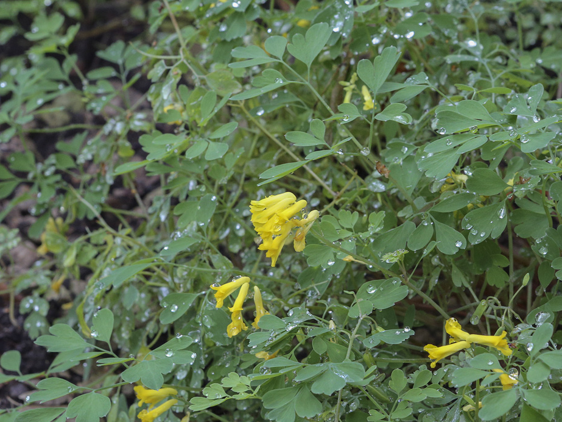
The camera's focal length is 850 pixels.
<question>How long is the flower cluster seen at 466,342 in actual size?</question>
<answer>About 26 mm.</answer>
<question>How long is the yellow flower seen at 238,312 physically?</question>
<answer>About 17 mm.</answer>
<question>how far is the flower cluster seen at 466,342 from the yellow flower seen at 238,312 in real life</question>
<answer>About 73 mm.</answer>
